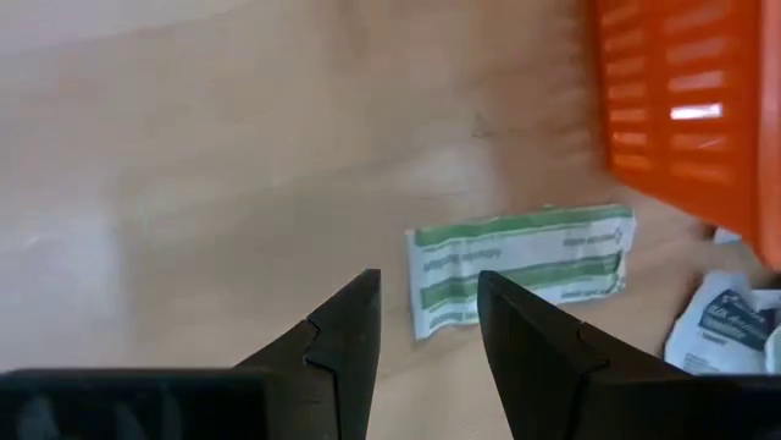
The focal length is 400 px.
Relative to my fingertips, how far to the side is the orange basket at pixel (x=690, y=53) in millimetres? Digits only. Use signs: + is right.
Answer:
58
